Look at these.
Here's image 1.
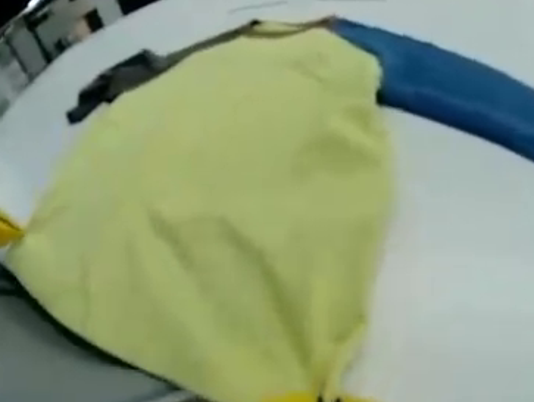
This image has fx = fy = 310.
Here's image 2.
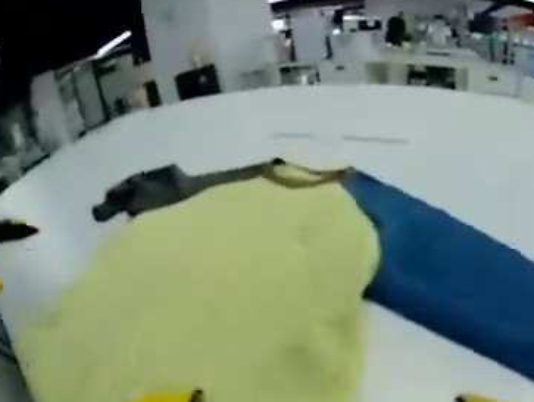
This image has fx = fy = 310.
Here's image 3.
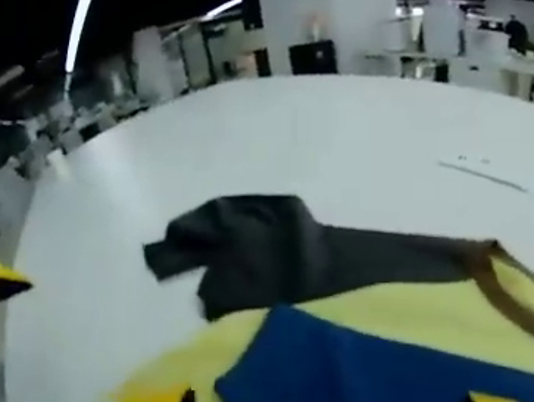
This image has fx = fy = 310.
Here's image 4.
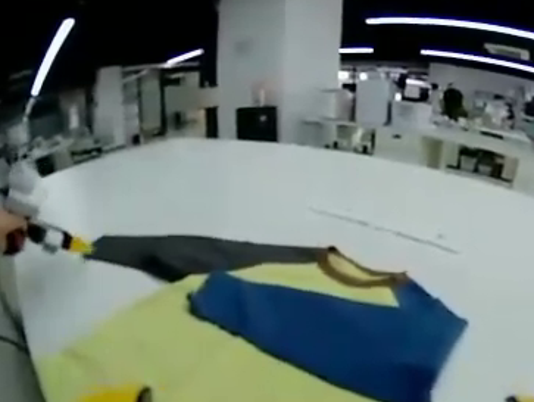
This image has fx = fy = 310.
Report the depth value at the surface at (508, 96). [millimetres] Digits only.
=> 4661
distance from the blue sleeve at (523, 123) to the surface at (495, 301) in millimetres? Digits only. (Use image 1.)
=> 149
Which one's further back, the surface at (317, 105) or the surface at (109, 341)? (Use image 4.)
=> surface at (317, 105)
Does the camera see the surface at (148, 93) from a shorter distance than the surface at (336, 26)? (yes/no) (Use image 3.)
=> no
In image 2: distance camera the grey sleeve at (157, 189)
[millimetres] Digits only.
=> 466
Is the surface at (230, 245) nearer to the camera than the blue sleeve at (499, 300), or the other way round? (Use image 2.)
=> blue sleeve at (499, 300)
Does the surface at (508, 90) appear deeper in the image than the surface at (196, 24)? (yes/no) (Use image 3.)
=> no
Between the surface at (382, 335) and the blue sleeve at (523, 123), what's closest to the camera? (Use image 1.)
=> surface at (382, 335)
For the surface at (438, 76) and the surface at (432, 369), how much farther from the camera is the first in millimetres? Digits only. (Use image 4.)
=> 5413
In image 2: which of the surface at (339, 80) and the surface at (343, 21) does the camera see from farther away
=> surface at (343, 21)
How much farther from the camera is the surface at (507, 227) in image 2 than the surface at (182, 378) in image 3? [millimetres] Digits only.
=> 70
